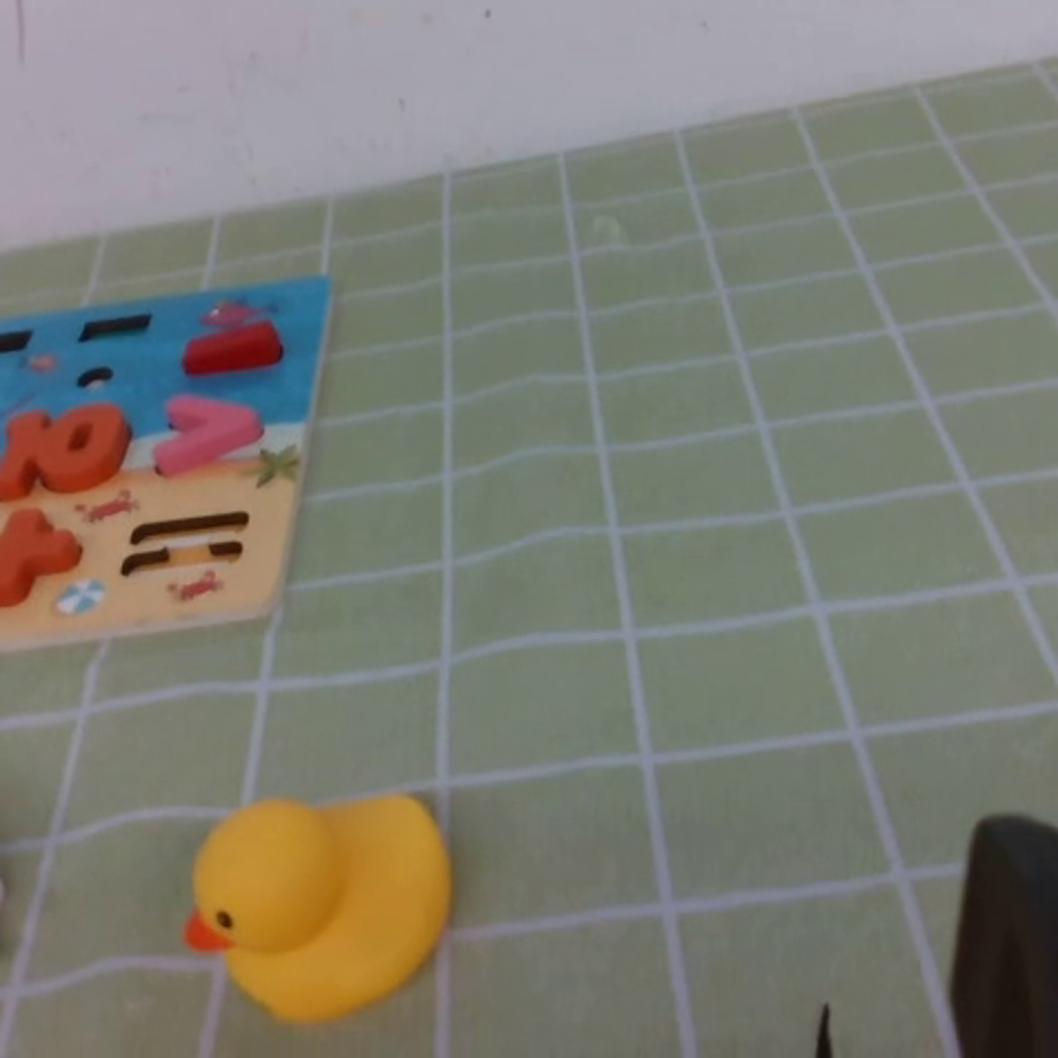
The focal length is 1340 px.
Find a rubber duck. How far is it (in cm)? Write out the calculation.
Pixel: (323, 899)
Opposite edges: (191, 914), (449, 905)
Span in the image = sqrt((449 - 191)^2 + (914 - 905)^2) = 258 px
Physical span ≈ 5.3 cm
Depth = focal length * physical span / span in the image = 1340 * 5.3 / 258 = 27.5 cm
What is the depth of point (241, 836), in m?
0.270
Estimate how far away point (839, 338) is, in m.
0.423
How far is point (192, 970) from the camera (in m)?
0.294
